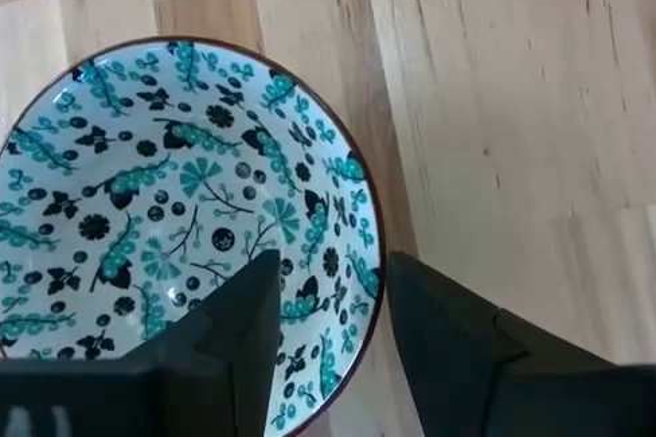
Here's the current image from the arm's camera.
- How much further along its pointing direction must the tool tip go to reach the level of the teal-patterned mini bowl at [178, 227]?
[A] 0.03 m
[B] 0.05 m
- B
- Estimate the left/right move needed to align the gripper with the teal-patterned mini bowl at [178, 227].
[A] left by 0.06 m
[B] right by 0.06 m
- A
